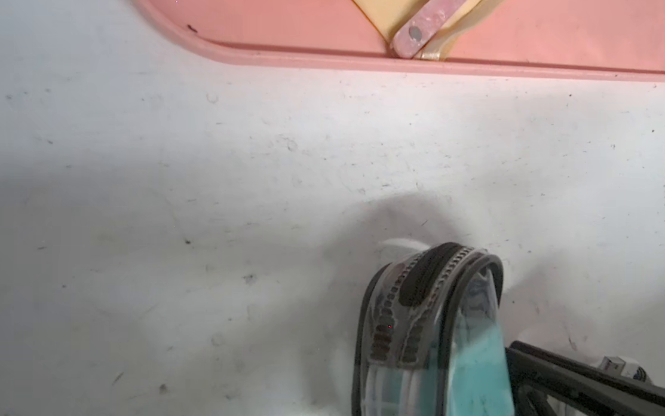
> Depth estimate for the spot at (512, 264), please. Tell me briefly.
In camera coordinates, the spot at (512, 264) has a depth of 190 mm.
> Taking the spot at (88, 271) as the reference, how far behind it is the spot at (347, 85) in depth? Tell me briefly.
With the spot at (88, 271) set to zero depth, the spot at (347, 85) sits at 42 mm.
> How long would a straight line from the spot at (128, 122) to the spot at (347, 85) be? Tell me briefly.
The 3D distance between the spot at (128, 122) and the spot at (347, 85) comes to 82 mm.
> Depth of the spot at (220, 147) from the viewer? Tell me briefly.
Along the camera's viewing axis, the spot at (220, 147) is 154 mm out.
